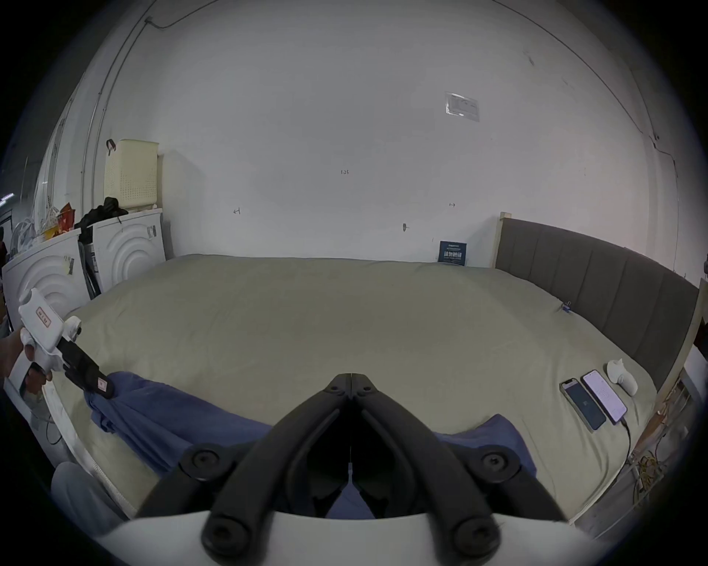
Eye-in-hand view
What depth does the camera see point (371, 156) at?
98 centimeters or so.
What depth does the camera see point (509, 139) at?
87 centimeters or so.
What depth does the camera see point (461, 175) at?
99 centimeters or so.
